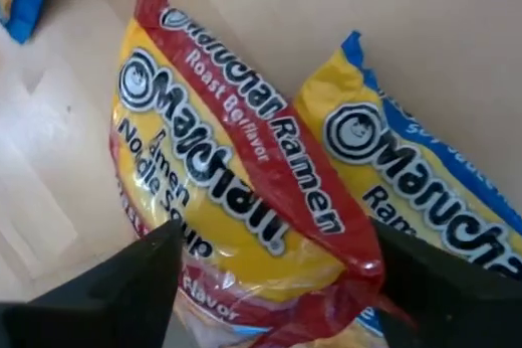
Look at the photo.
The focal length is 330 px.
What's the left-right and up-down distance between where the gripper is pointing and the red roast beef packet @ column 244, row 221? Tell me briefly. You'd go 8 mm to the left and 11 mm up.
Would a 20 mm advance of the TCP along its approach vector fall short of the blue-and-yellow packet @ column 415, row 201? no
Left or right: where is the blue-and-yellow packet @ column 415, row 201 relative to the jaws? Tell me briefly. Right, I think.
